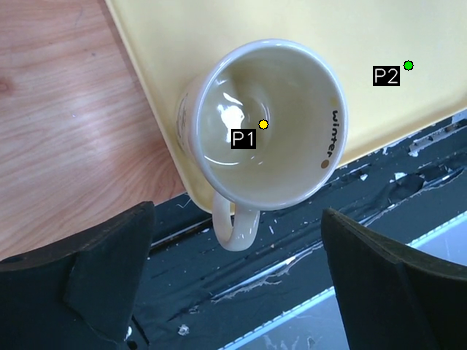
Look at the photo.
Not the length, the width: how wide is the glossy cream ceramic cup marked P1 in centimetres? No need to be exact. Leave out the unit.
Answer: 8
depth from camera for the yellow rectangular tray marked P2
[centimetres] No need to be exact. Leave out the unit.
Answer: 26
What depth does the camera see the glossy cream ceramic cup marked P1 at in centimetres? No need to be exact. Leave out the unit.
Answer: 22
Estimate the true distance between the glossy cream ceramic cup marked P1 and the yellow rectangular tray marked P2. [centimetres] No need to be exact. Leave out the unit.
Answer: 16
